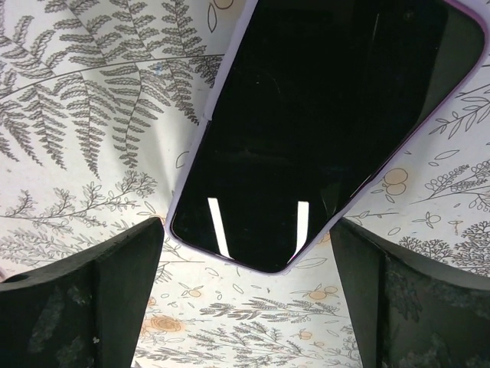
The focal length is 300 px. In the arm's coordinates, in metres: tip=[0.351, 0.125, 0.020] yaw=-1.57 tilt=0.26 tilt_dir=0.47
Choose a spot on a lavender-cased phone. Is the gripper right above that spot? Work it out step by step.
Lavender-cased phone: pixel (329, 84)
Where the gripper would land: (245, 222)
Offset right in the picture ≈ 0.031 m
Offset up in the picture ≈ 0.071 m
Picture right, in the arm's axes = (cos(yaw), sin(yaw)) = (cos(-1.57), sin(-1.57)) = (0.001, -1.000)
Picture up, in the arm's axes = (-sin(yaw), cos(yaw)) = (1.000, 0.001)
Move = offset right × picture right + offset up × picture up = 0.031 × (0.001, -1.000) + 0.071 × (1.000, 0.001) = (0.071, -0.031) m
New position = tip + move = (0.351, 0.125) + (0.071, -0.031) = (0.422, 0.094) m
Distance to move = √(0.071² + (-0.031)²) = 0.077 m
Lined up (within 0.02 m)? 0.077 ≥ 0.02, so no
